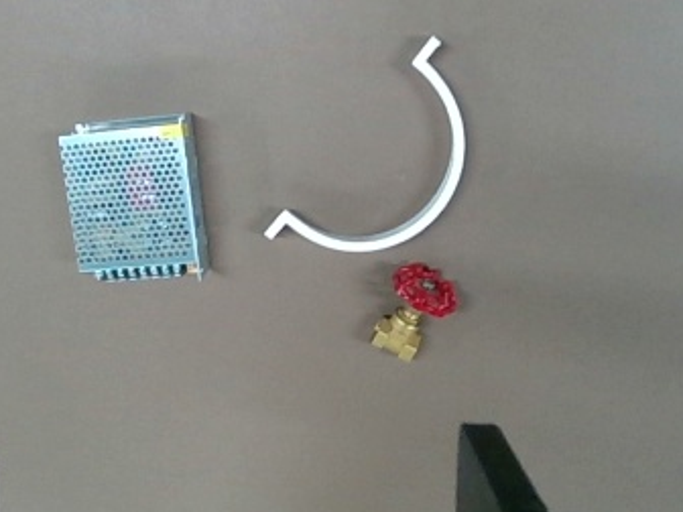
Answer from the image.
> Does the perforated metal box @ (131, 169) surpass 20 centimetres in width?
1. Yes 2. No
2
